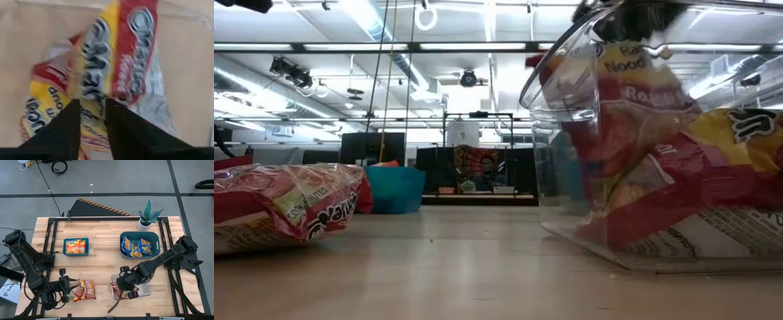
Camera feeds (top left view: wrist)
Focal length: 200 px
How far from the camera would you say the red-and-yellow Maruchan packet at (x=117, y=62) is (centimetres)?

approximately 11.1 centimetres

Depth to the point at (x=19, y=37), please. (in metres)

approximately 0.225 metres

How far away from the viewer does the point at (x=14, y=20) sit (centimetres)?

approximately 22.4 centimetres

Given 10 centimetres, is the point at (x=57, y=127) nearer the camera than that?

yes

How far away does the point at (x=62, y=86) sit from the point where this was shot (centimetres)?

approximately 17.0 centimetres

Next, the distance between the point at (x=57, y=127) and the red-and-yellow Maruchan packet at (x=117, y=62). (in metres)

approximately 0.055 metres

